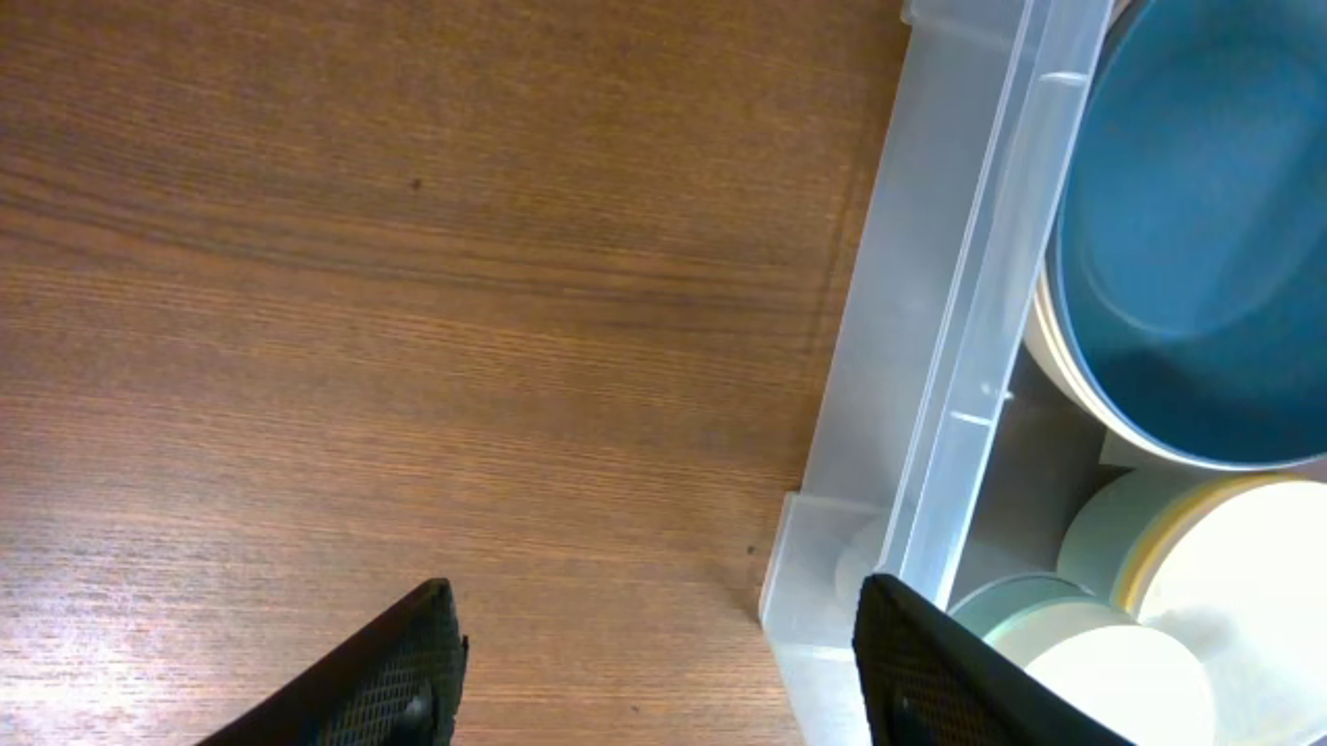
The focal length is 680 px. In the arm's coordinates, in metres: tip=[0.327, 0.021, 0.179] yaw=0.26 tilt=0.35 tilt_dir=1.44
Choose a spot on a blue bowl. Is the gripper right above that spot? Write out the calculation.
Blue bowl: pixel (1187, 262)
Spot straight below the gripper: (601, 394)
Error right in the image ≈ 0.248 m
Error up in the image ≈ 0.057 m
Image right, in the arm's axes = (cos(yaw), sin(yaw)) = (cos(0.26), sin(0.26)) = (0.966, 0.257)
Image up, in the arm's axes = (-sin(yaw), cos(yaw)) = (-0.257, 0.966)
Move = error right × image right + error up × image up = 0.248 × (0.966, 0.257) + 0.057 × (-0.257, 0.966) = (0.225, 0.119) m
Goal = tip + move = (0.327, 0.021) + (0.225, 0.119) = (0.552, 0.140) m
Length of the move = √(0.225² + 0.119²) = 0.255 m
Lined up (within 0.02 m)? 0.255 ≥ 0.02, so no
